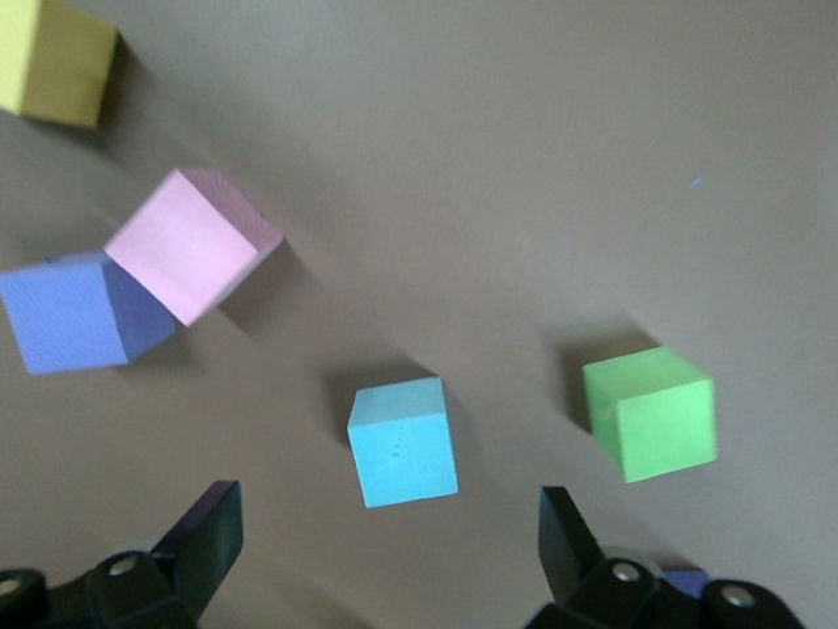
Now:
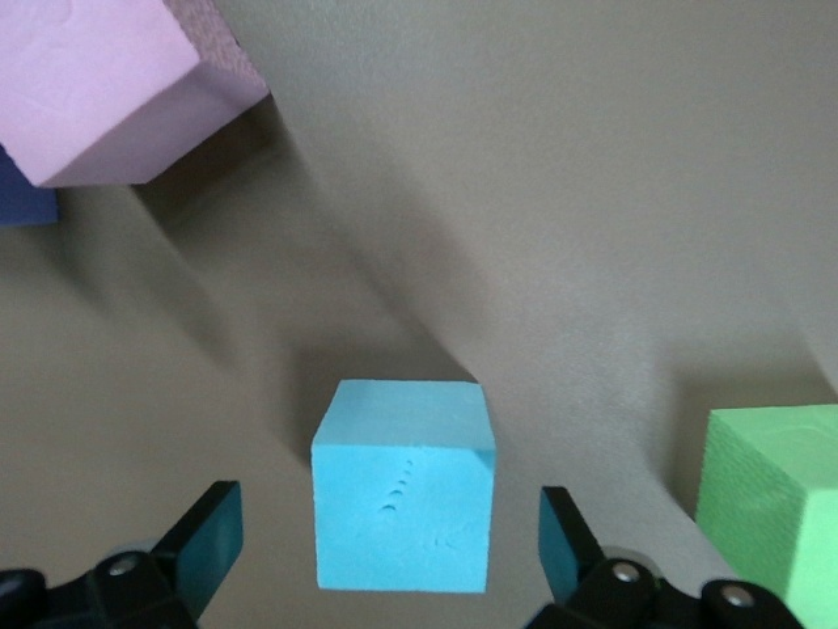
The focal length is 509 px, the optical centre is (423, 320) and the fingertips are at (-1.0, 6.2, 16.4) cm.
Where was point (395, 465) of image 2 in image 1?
[394, 431]
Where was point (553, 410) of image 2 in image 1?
[487, 384]
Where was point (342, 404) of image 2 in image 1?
[359, 404]
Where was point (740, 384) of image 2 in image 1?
[597, 347]
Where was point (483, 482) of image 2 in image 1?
[444, 430]
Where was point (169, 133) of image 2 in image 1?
[238, 278]
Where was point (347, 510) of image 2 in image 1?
[374, 461]
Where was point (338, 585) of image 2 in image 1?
[377, 504]
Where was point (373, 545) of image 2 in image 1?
[392, 478]
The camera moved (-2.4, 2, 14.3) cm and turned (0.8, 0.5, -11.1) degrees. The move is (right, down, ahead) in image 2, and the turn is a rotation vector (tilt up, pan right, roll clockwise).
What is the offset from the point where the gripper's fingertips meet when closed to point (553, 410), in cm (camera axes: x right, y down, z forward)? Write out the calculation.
Match in image 1: (487, 384)
Lens distortion: small
Corrected for the turn = (487, 384) rotated by (-0.8, -0.5, 11.1) degrees = (468, 402)
Parallax in x = 468 - 553 = -85 px
Pixels from centre = 468 - 423 = 45 px
Depth = (focal length * move right - pixels from centre * move ahead) / parallax = (509 * (-2.4) - 45 * 14.3) / (-85) = (-1221.6 - 643.5) / (-85) = -1865.1 / (-85) = 21.9 cm
Right of the camera = (x - centre x) * depth / focal length = (553 - 423) * 21.9 / 509 = 5.6 cm
Down from the camera = (y - centre y) * depth / focal length = (410 - 320) * 21.9 / 509 = 3.9 cm
Offset = (right, down, depth) - fingertips = (5.6, 3.9, 21.9) - (-1.0, 6.2, 16.4) = (6.6, -2.3, 5.5) cm
Between the fingers? no
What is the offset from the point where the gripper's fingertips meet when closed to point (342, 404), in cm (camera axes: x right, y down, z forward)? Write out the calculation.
Match in image 1: (359, 404)
Lens distortion: small
Corrected for the turn = (359, 404) rotated by (-0.8, -0.5, 11.1) degrees = (339, 397)
Parallax in y = 397 - 404 = -7 px, too small to triangulate
Estimated depth: about 19.8 cm
Right of the camera = (x - centre x) * depth / focal length = (342 - 423) * 19.8 / 509 = -3.2 cm
Down from the camera = (y - centre y) * depth / focal length = (404 - 320) * 19.8 / 509 = 3.3 cm
Offset = (right, down, depth) - fingertips = (-3.2, 3.3, 19.8) - (-1.0, 6.2, 16.4) = (-2.2, -2.9, 3.4) cm
Between the fingers? no
